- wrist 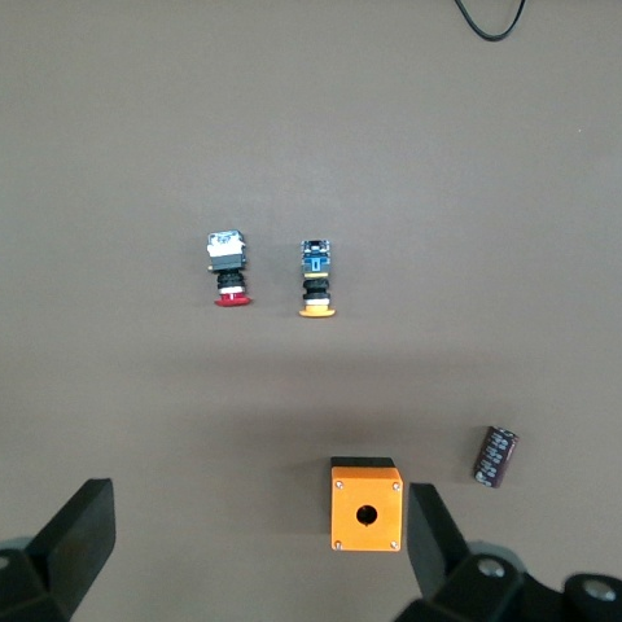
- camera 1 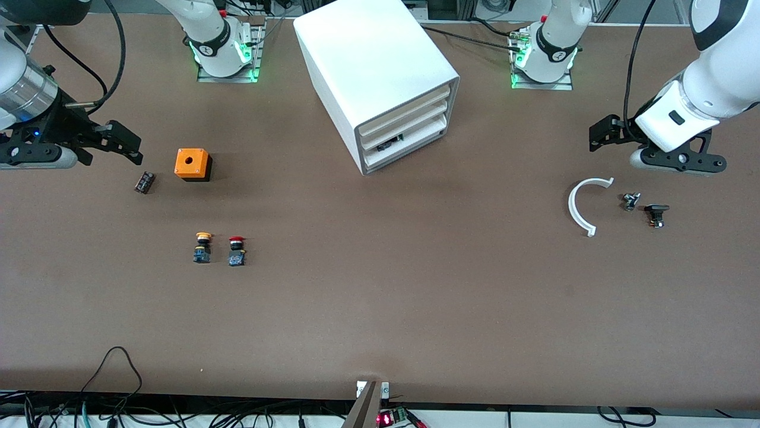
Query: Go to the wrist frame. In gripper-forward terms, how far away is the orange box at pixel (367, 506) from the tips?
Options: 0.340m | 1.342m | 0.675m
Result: 0.340m
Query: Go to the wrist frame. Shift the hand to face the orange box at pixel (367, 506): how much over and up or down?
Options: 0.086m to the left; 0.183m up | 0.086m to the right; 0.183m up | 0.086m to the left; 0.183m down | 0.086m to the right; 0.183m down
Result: 0.086m to the right; 0.183m down
